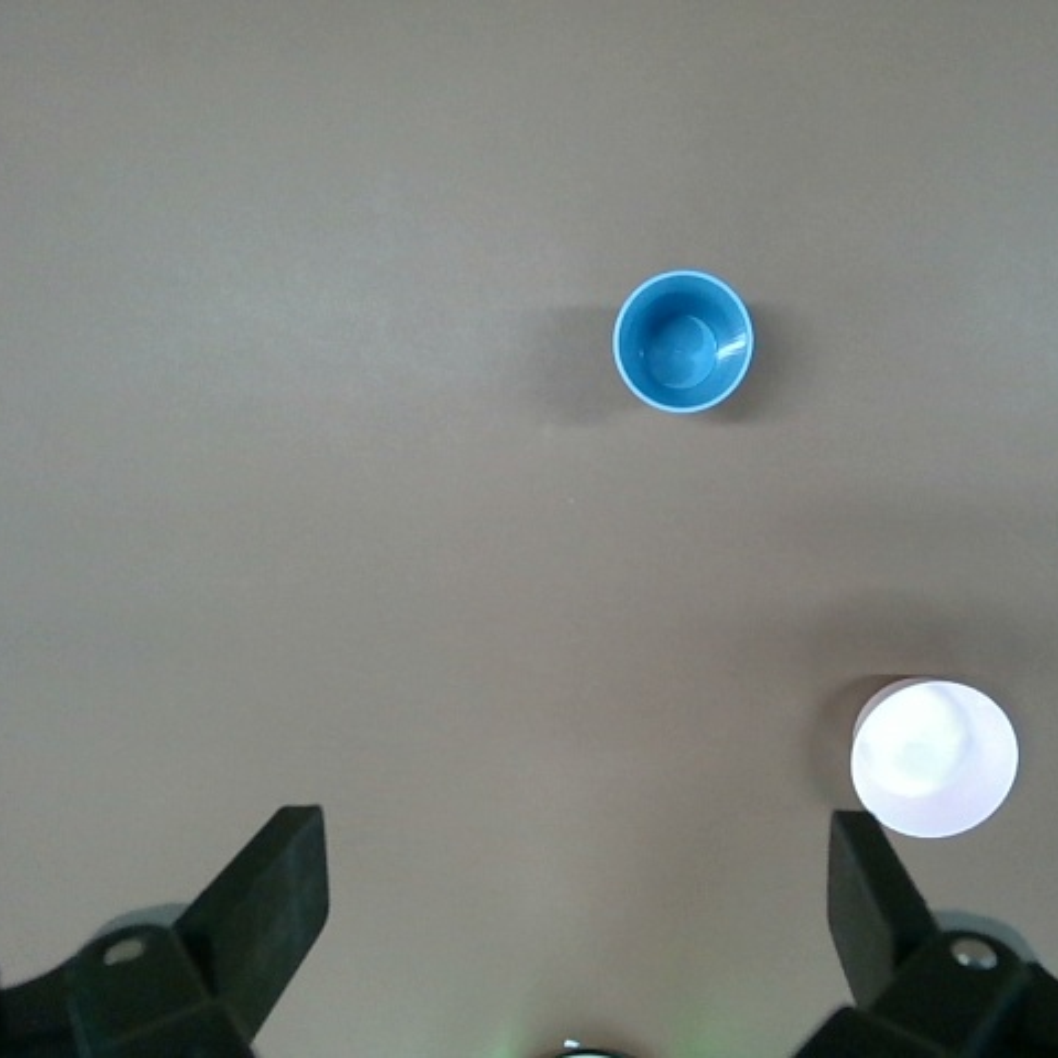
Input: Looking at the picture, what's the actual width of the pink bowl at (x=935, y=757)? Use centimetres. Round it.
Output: 12
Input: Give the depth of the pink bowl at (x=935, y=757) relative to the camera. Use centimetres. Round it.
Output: 63
